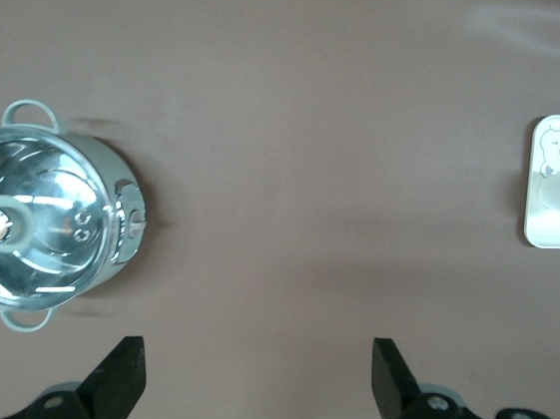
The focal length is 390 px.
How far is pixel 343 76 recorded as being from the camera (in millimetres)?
622

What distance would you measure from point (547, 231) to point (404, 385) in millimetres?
673

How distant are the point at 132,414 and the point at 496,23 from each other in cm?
89.6

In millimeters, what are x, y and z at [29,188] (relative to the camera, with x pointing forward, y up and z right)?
(573, 32, -372)

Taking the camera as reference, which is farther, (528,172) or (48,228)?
(528,172)

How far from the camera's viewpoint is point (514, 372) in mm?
674

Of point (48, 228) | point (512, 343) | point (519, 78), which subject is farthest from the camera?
point (512, 343)

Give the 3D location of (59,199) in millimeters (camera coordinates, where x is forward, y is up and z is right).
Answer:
(580, 16, -332)

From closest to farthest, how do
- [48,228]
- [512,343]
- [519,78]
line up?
[48,228]
[519,78]
[512,343]

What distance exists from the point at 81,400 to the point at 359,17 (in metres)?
0.647

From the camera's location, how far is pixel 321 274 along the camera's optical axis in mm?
650

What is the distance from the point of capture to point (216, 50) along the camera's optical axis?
61.4cm

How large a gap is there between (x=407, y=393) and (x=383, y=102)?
57.8 cm

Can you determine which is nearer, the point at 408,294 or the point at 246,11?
the point at 246,11

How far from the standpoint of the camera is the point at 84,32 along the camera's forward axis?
0.607 metres

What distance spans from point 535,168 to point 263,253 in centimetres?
47.7

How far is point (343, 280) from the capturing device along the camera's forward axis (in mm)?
652

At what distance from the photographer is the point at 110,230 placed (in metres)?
0.507

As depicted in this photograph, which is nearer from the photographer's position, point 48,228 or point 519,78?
point 48,228

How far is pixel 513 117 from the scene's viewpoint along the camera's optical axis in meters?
0.634

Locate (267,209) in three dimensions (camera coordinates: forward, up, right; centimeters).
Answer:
(63.9, -0.1, -2.1)

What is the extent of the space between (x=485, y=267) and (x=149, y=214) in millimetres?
574

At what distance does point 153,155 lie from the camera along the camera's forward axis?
2.056ft
